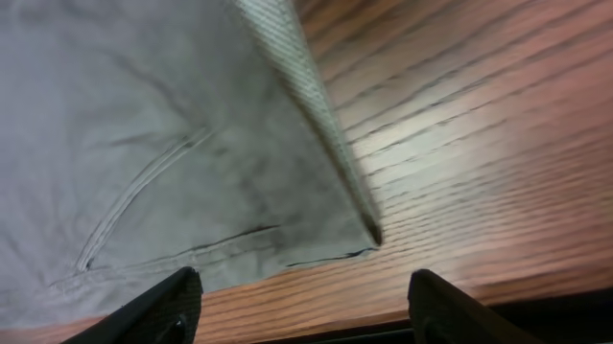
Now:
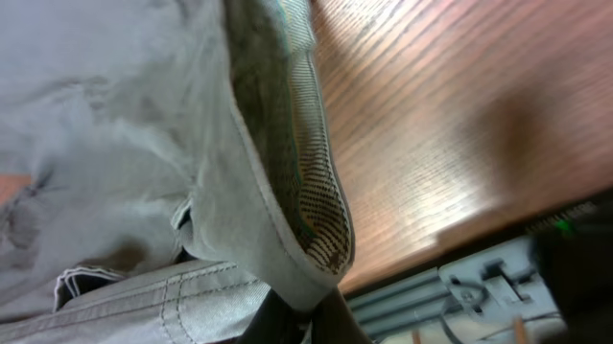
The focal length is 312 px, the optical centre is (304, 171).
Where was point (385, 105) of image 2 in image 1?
[529, 46]
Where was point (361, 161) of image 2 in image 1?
[420, 155]
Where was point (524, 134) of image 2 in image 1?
out of view
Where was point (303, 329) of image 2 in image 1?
on the gripper
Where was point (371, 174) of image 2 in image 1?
[430, 182]
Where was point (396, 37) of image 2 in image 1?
out of view
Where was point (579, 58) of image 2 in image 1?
out of view
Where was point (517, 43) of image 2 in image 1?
out of view
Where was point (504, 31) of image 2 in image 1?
out of view
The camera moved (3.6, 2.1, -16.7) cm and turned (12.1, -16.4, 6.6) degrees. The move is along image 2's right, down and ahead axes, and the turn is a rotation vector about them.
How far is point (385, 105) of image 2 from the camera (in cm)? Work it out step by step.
Same point in image 1: (529, 46)
Lens distortion: small
With the camera's turn undone = (529, 46) rotated by (-12.1, 16.4, -6.6) degrees = (658, 58)
Parallax in x = 658 - 385 = 273 px
Pixels from centre = 658 - 304 = 354 px
Depth = (focal length × move right - pixels from centre × move ahead) / parallax = (312 × 3.6 - 354 × (-16.7)) / 273 = (1123.2 - (-5911.8)) / 273 = 7035 / 273 = 25.8 cm
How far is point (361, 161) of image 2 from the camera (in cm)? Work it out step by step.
Same point in image 1: (420, 155)
Lens distortion: small
With the camera's turn undone = (420, 155) rotated by (-12.1, 16.4, -6.6) degrees = (540, 203)
Parallax in x = 540 - 361 = 179 px
Pixels from centre = 540 - 304 = 236 px
Depth = (focal length × move right - pixels from centre × move ahead) / parallax = (312 × 3.6 - 236 × (-16.7)) / 179 = (1123.2 - (-3941.2)) / 179 = 5064.4 / 179 = 28.3 cm
